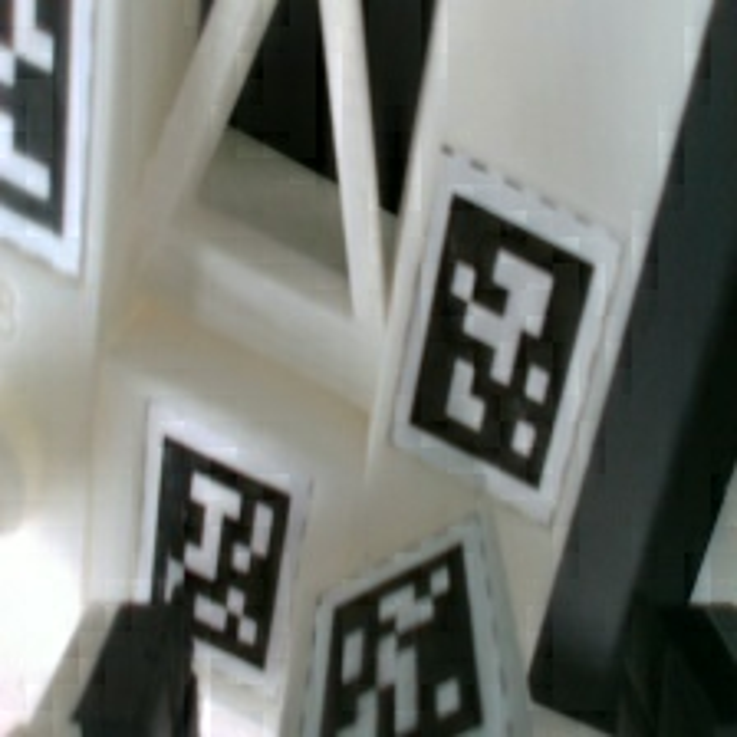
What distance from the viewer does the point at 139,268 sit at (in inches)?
3.27

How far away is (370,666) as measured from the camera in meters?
0.068

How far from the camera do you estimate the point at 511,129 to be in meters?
0.066

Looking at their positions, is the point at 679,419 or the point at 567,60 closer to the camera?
the point at 567,60

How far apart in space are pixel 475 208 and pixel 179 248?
0.152ft

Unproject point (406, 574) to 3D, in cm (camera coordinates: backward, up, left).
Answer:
(-7.6, -1.7, -0.5)

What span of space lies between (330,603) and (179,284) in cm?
3.7

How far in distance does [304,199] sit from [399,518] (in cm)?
4.3

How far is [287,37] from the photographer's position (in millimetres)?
160

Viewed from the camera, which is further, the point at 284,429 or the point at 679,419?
the point at 679,419

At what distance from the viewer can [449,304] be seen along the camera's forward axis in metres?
0.072

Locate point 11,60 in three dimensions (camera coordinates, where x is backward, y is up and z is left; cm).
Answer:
(-6.9, 2.3, 4.8)

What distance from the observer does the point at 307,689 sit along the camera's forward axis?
7.0 centimetres

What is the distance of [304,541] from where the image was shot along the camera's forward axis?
82 mm

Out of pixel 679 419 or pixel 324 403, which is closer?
pixel 324 403

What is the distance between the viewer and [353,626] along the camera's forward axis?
0.074 m

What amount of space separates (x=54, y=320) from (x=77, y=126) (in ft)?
0.056

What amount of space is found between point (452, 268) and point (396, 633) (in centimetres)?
2.9

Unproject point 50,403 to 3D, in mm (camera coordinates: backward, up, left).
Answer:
(-80, -3, 49)

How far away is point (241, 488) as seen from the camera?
81mm

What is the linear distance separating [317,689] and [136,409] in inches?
1.43
